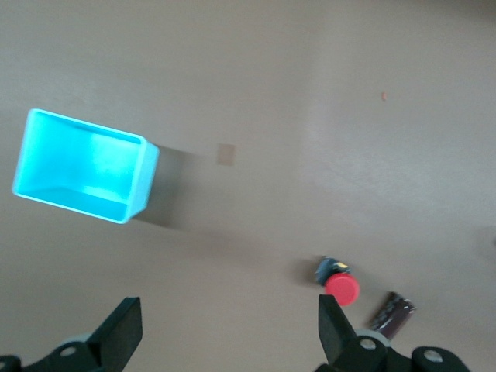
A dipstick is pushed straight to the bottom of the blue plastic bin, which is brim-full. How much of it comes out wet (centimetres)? 7
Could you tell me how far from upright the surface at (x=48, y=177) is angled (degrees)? 6
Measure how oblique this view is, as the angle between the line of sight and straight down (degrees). 4
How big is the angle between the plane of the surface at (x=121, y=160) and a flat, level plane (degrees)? 1
